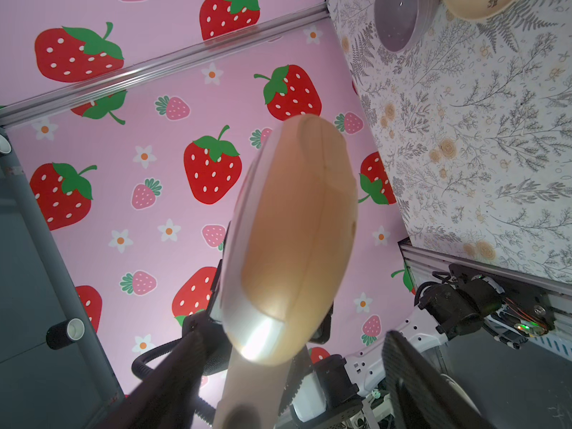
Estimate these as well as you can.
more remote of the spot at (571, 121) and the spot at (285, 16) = The spot at (285, 16).
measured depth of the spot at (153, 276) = 28.1 inches.
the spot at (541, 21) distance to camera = 10.6 inches.
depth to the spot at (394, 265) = 31.3 inches.
